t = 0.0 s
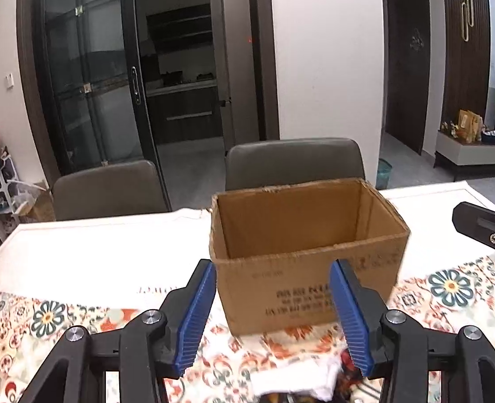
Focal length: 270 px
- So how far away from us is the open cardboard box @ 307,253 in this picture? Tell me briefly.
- Somewhere near 26.8 centimetres.
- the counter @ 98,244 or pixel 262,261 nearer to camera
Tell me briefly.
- Pixel 262,261 is in front.
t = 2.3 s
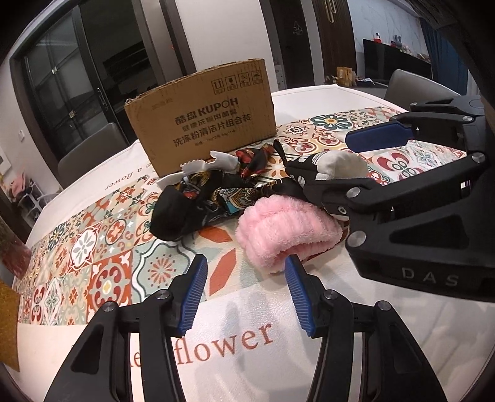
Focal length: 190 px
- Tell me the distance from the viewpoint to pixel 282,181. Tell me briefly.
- Its depth is about 17.0 centimetres.
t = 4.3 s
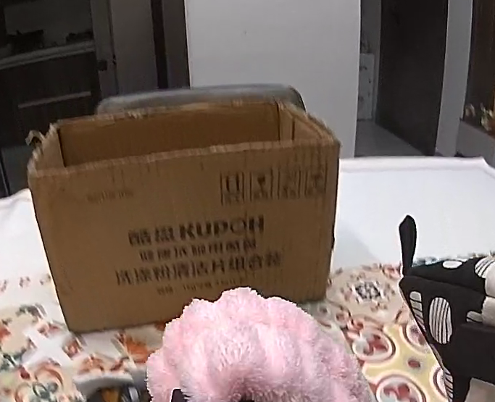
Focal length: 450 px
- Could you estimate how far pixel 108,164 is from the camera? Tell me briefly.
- 29.1 centimetres from the camera.
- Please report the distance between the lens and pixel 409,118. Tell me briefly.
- I'd say 317.3 centimetres.
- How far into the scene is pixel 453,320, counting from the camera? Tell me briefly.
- That's 14.5 centimetres.
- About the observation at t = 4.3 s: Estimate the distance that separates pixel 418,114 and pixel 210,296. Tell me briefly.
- 305.6 centimetres
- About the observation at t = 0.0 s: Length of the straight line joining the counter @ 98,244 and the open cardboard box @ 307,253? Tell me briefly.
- Around 50.9 centimetres, point to point.
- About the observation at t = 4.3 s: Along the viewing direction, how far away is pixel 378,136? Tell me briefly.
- Around 335.3 centimetres.
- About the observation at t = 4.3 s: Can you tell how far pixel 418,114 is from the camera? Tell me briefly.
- About 303.9 centimetres.
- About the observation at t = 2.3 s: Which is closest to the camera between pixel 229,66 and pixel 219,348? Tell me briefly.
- Pixel 219,348 is the nearer one.
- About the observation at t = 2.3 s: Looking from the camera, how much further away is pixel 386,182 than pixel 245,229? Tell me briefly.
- Something like 5.0 centimetres.
